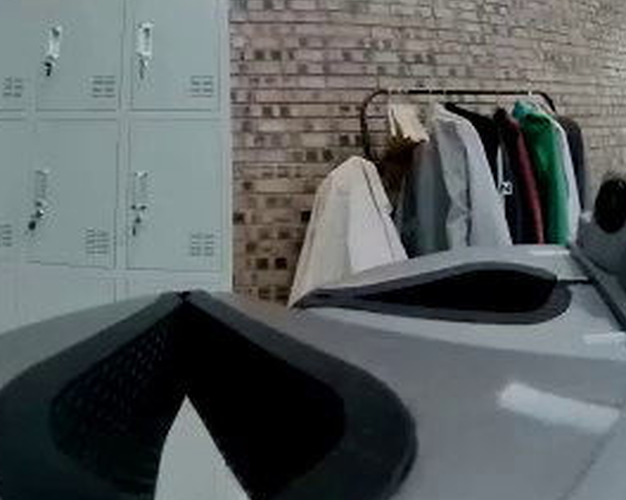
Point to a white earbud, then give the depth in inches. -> I can't answer that: there isn't a white earbud in the photo.
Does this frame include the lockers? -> Yes.
